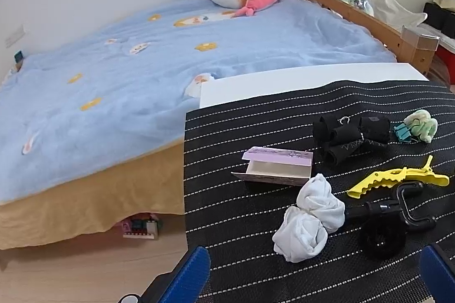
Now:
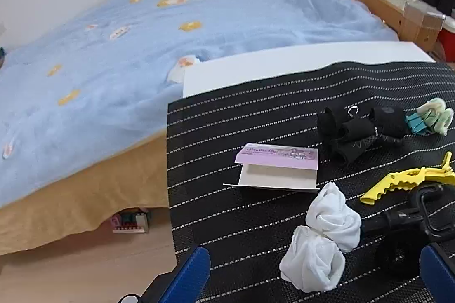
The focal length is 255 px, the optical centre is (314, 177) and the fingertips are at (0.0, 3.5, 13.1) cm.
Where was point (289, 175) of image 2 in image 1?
[287, 171]
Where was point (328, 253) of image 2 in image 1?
[313, 227]
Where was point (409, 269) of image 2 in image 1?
[388, 251]
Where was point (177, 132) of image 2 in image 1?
[193, 136]
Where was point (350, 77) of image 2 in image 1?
[346, 94]
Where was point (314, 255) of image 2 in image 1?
[299, 225]
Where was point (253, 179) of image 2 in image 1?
[258, 173]
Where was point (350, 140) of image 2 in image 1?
[339, 143]
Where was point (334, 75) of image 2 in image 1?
[332, 92]
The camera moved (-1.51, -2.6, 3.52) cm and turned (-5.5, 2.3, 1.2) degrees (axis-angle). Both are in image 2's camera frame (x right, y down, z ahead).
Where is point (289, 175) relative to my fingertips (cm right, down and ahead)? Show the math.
In image 1: (287, 171)
Lens distortion: small
With the camera's turn undone = (287, 171) rotated by (5.5, -2.3, -1.2) degrees = (276, 147)
Shift in y = 147 - 175 = -28 px
Pixels from centre = 147 - 177 = -30 px
Depth = (focal length * move down - pixels from centre * move ahead) / shift = (255 * (-2.6) - (-30) * 3.52) / (-28) = (-663 - (-105.6)) / (-28) = -557.4 / (-28) = 19.9 cm
Right of the camera = (x - centre x) * depth / focal length = (289 - 314) * 19.9 / 255 = -2.0 cm
Down from the camera = (y - centre y) * depth / focal length = (175 - 177) * 19.9 / 255 = -0.2 cm
From the fingertips = (right, down, depth) - fingertips = (-2.0, -0.2, 19.9) - (0.0, 3.5, 13.1) = (-2.0, -3.7, 6.8) cm
Between the fingers? no
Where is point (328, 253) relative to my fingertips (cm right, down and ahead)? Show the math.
In image 1: (313, 227)
Lens distortion: small
With the camera's turn undone = (313, 227) rotated by (5.5, -2.3, -1.2) degrees = (304, 202)
Shift in y = 202 - 253 = -51 px
Pixels from centre = 202 - 177 = 25 px
Depth = (focal length * move down - pixels from centre * move ahead) / shift = (255 * (-2.6) - 25 * 3.52) / (-51) = (-663 - 88) / (-51) = -751 / (-51) = 14.7 cm
Right of the camera = (x - centre x) * depth / focal length = (328 - 314) * 14.7 / 255 = 0.8 cm
Down from the camera = (y - centre y) * depth / focal length = (253 - 177) * 14.7 / 255 = 4.4 cm
From the fingertips = (right, down, depth) - fingertips = (0.8, 4.4, 14.7) - (0.0, 3.5, 13.1) = (0.8, 0.9, 1.6) cm
Between the fingers? maybe
